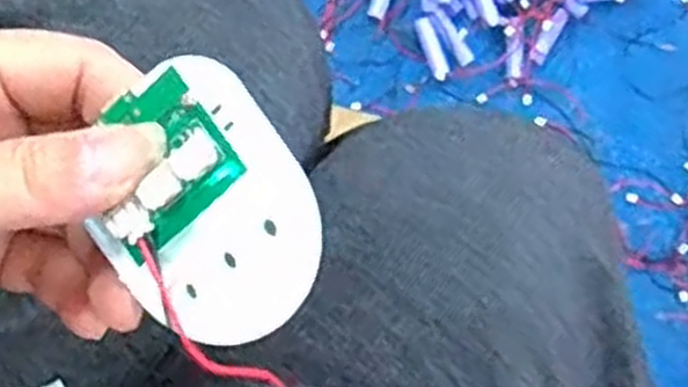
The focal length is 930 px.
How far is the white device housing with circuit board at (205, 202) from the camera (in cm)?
19.5
